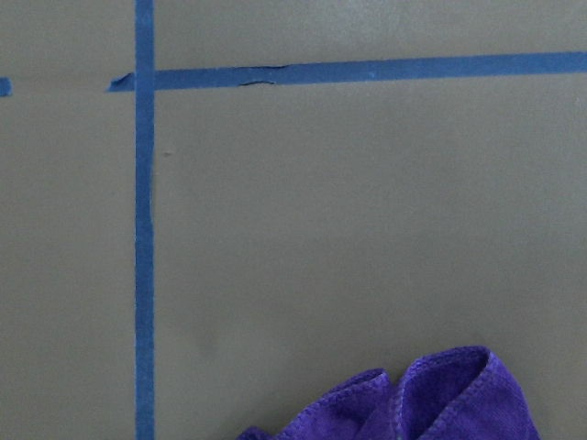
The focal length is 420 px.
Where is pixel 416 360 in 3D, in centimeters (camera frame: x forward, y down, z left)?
(19.8, 6.7, -5.7)

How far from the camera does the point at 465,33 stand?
20.3cm

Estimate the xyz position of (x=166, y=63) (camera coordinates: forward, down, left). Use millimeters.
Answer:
(213, -78, 64)

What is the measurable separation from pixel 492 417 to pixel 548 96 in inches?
5.89

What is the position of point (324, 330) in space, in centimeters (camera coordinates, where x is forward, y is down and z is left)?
(20.5, 5.4, -1.4)

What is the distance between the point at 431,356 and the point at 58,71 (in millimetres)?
233

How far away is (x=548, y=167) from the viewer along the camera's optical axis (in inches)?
7.83

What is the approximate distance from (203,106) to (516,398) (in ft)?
0.652

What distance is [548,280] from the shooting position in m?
0.198

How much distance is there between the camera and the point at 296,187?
0.681 ft

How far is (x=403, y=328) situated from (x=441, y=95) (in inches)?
4.45

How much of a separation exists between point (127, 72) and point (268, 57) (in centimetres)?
7.2

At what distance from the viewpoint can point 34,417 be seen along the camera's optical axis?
0.704 feet

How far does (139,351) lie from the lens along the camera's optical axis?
212mm

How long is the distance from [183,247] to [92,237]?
1.87 inches

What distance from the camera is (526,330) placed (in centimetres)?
19.9

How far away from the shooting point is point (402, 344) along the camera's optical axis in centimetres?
20.3

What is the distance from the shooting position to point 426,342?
7.94 inches
